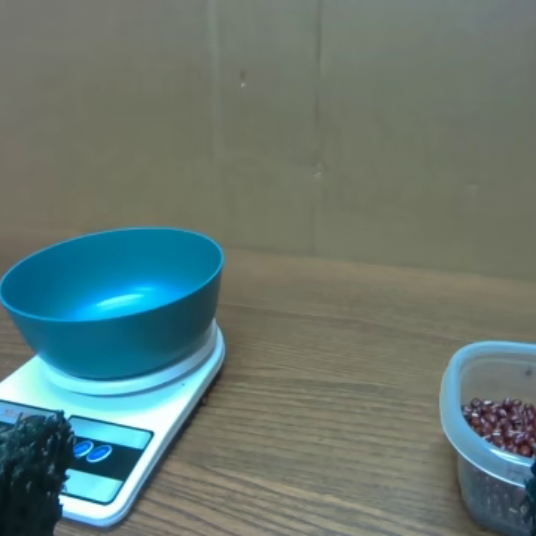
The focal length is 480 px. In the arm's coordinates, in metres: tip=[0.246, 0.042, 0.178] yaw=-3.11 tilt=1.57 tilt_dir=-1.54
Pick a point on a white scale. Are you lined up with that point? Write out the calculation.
White scale: pixel (127, 414)
Going straight down, the gripper lands: below the picture
Offset right in the picture ≈ -0.127 m
Offset up in the picture ≈ 0.193 m
Picture right, in the arm's axes = (cos(yaw), sin(yaw)) = (cos(-3.11), sin(-3.11)) = (-1.000, -0.032)
Picture up, in the arm's axes = (-sin(yaw), cos(yaw)) = (0.032, -1.000)
Move = offset right · picture right + offset up · picture up = -0.127 · (-1.000, -0.032) + 0.193 · (0.032, -1.000) = (0.133, -0.189) m
Goal = tip + move = (0.246, 0.042) + (0.133, -0.189) = (0.379, -0.147) m
Distance to move = √(0.133² + (-0.189)²) = 0.231 m
Lined up (within 0.02 m)? 0.231 ≥ 0.02, so no
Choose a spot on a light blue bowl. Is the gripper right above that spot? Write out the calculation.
Light blue bowl: pixel (110, 297)
Going straight down, the gripper lands: below the picture
Offset right in the picture ≈ -0.183 m
Offset up in the picture ≈ 0.321 m
Picture right, in the arm's axes = (cos(yaw), sin(yaw)) = (cos(-3.11), sin(-3.11)) = (-1.000, -0.032)
Picture up, in the arm's axes = (-sin(yaw), cos(yaw)) = (0.032, -1.000)
Move = offset right · picture right + offset up · picture up = -0.183 · (-1.000, -0.032) + 0.321 · (0.032, -1.000) = (0.193, -0.315) m
Goal = tip + move = (0.246, 0.042) + (0.193, -0.315) = (0.439, -0.273) m
Distance to move = √(0.193² + (-0.315)²) = 0.369 m
Lined up (within 0.02 m)? 0.369 ≥ 0.02, so no
